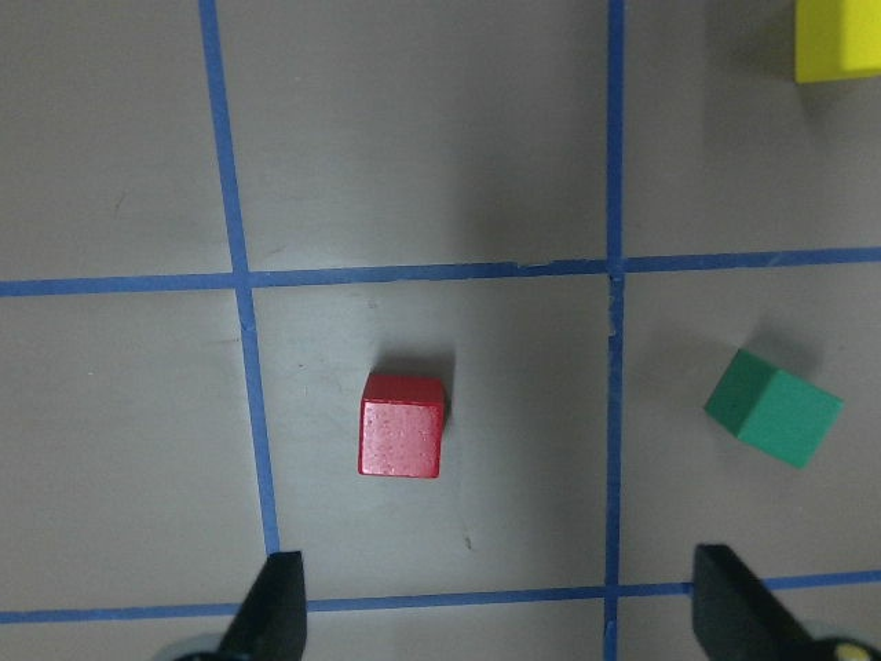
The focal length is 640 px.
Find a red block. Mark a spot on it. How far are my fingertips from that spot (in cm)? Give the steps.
Where the fingertips would meet: pixel (493, 562), depth ≈ 16.0 cm
Red block: pixel (402, 406), depth ≈ 37.6 cm
Forward = object depth - fingertip depth = 37.6 - 16.0 = 21.6 cm
Right of the fingertips ≈ -3.7 cm
Down from the fingertips ≈ -1.4 cm
Total distance = sqrt(forward^2 + right^2 + down^2) = sqrt(21.6^2 + (-3.7)^2 + (-1.4)^2) = 22.0 cm
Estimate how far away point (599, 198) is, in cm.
39.8
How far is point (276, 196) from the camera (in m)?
0.393
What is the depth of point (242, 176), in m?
0.390
